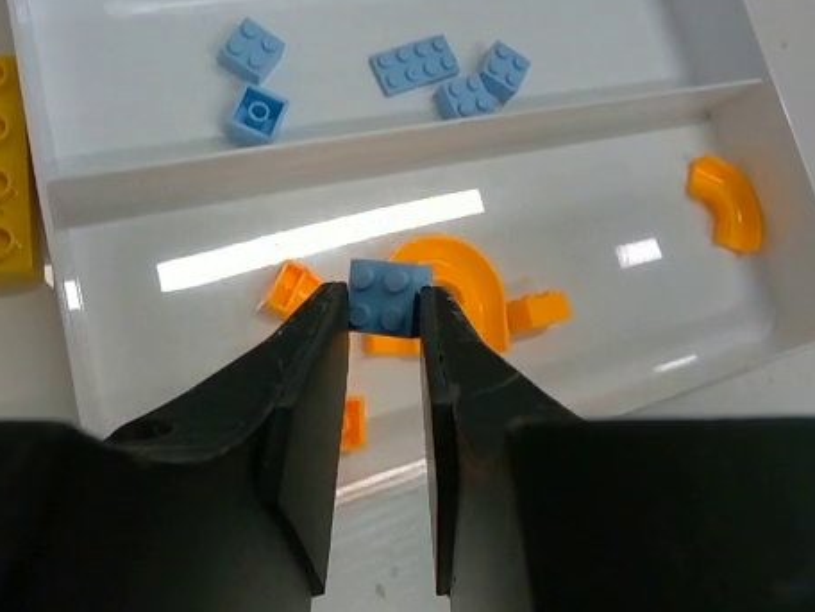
- breadth of the curved orange lego at (717,183): 2.0 cm
- camera range to the small light blue brick at (420,63): 26.0 cm
- the curved orange lego at (717,183) major axis length: 4.4 cm
